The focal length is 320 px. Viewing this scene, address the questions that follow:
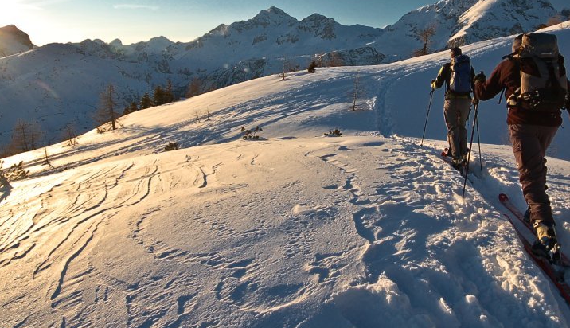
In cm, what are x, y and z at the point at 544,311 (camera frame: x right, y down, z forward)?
(220, 123, 259)

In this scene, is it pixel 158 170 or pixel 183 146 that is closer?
pixel 158 170

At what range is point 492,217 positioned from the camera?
158 inches

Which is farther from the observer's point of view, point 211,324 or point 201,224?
point 201,224

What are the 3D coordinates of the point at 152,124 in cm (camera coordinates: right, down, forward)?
(-755, -249, 1991)

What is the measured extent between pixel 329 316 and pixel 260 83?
1979 cm

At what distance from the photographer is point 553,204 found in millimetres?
4154

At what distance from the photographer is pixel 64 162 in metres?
15.6

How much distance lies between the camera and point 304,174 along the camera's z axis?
581cm

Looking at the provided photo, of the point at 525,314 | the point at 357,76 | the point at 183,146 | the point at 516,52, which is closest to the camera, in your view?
the point at 525,314

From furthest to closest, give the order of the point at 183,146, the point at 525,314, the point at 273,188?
the point at 183,146 > the point at 273,188 > the point at 525,314

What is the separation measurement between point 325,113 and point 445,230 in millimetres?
9495

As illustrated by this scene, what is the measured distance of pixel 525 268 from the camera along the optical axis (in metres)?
3.03

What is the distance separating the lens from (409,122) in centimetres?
1153

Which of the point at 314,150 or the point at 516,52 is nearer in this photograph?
the point at 516,52

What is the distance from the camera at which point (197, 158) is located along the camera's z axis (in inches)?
320

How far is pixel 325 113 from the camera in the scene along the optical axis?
1281 cm

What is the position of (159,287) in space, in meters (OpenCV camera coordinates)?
(-1.09, 1.08, 3.25)

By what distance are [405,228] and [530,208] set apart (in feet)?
4.98

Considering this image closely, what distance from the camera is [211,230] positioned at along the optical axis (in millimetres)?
4123

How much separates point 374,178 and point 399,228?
66.9 inches

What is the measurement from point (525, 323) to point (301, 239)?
7.16ft

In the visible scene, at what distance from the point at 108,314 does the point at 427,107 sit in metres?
12.1
